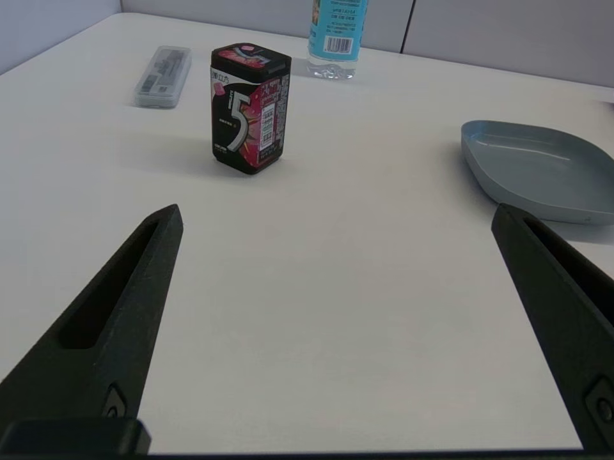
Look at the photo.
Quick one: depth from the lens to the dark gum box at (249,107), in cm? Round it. ~27 cm
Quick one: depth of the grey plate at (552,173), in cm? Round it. ~37 cm
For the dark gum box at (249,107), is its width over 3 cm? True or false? True
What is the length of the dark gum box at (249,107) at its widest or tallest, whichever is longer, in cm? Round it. ~9 cm
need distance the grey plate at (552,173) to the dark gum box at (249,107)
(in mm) ~276 mm
